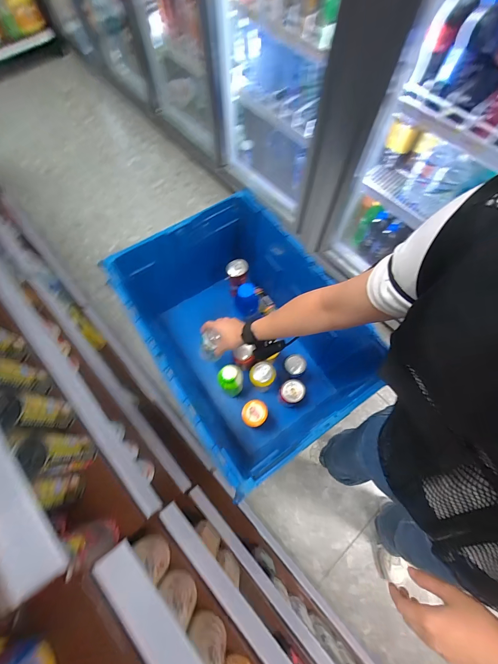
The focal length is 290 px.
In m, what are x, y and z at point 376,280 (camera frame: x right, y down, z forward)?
(0.138, -0.056, 0.317)

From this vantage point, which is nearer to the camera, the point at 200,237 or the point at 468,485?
the point at 468,485

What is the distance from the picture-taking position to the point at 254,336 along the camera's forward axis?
1.907ft

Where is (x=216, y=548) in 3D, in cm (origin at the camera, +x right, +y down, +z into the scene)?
(-7.6, 50.9, 68.2)

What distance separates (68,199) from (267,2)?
1.309 meters

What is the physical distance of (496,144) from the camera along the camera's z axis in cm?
71.5

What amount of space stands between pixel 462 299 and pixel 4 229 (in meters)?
1.522

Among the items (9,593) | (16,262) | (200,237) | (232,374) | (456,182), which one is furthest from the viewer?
(16,262)

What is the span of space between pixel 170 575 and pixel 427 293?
0.556 metres

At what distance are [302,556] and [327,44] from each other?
1.644 metres

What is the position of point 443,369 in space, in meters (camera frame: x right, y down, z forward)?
(0.169, 0.033, 0.254)

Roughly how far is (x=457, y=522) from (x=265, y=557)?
791 mm

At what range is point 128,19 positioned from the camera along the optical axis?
1.553 metres

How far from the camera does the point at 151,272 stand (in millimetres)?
786

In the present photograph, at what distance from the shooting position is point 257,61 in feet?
3.669

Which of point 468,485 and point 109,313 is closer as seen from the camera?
point 468,485

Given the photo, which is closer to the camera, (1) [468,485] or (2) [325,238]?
(1) [468,485]

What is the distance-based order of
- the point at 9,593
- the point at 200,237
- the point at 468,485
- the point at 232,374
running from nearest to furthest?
the point at 9,593 → the point at 468,485 → the point at 232,374 → the point at 200,237

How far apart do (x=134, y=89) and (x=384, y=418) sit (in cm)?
224.0

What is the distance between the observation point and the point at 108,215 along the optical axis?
5.324 feet

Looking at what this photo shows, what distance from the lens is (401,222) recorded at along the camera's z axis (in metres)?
1.157

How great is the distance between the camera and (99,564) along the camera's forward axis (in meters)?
0.299

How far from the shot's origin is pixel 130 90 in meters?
1.770
